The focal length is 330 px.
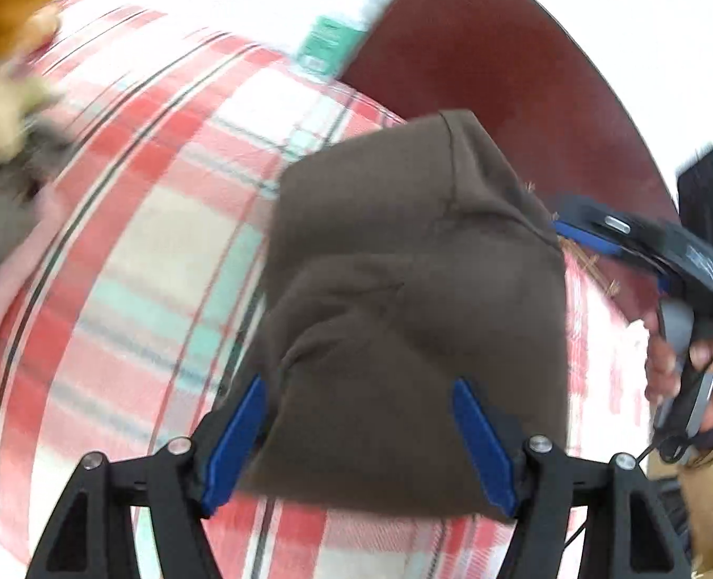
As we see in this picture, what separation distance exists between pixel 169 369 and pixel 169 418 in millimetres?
31

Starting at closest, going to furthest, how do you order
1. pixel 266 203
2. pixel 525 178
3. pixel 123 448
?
pixel 123 448 → pixel 266 203 → pixel 525 178

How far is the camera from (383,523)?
0.645 feet

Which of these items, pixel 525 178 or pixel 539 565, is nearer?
pixel 539 565

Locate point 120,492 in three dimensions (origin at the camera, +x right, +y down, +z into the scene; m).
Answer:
(-0.061, 0.050, 0.054)

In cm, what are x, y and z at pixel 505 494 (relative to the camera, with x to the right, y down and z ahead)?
(3.7, 5.0, 6.2)

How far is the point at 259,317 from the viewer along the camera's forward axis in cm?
21.5

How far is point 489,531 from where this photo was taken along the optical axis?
230mm

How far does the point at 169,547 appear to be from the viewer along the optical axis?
1.60 inches

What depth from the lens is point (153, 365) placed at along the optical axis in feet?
0.556

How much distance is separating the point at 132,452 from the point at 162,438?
2.3 centimetres

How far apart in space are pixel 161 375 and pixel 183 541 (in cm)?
15.4

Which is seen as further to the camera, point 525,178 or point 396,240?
point 525,178

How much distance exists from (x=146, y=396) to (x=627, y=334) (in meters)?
0.963

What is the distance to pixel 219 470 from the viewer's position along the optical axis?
6.7cm

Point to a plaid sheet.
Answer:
(160, 263)

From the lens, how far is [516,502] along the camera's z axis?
57 millimetres

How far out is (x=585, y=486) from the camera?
5.6 cm
